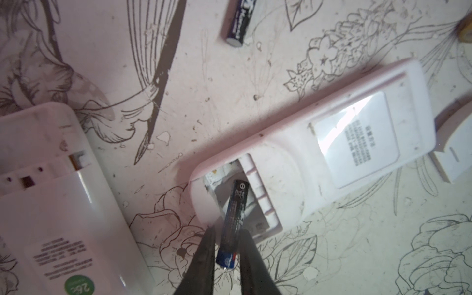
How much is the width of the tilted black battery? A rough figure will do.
About 10mm
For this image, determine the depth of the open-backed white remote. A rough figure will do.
About 95mm
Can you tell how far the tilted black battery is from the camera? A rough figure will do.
About 95mm
